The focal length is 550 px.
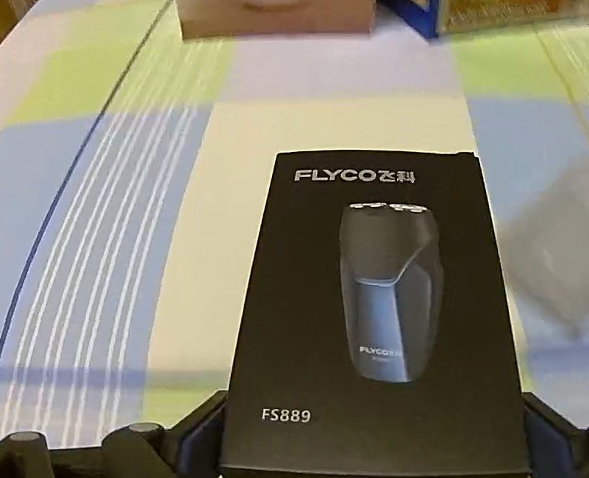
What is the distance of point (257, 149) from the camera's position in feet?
0.92

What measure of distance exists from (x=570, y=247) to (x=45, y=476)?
0.728 feet

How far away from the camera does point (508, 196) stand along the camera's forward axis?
0.810 ft

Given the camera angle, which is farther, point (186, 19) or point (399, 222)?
point (186, 19)

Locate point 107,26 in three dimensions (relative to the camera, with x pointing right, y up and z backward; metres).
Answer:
(-0.152, 0.167, -0.396)

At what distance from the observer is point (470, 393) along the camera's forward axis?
126mm

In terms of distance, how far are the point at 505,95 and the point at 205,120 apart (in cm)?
17.5

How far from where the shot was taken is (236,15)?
347mm

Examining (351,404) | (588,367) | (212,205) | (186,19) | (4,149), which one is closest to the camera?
(351,404)

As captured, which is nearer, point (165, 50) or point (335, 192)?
point (335, 192)

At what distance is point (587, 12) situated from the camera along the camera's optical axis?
1.186 feet

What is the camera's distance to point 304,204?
177mm

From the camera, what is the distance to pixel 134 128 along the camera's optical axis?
11.87 inches

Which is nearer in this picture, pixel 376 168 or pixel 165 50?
pixel 376 168

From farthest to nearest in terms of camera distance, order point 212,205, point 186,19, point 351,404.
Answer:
point 186,19 → point 212,205 → point 351,404

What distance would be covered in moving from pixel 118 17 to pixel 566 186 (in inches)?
13.96

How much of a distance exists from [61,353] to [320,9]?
261 mm

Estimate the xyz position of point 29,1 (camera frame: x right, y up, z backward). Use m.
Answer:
(-0.503, 0.439, -0.867)

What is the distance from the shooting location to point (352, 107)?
299mm

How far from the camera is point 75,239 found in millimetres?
249

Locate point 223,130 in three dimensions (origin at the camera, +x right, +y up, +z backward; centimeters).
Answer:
(-3.9, 5.9, -29.3)

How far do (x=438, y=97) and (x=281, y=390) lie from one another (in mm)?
224
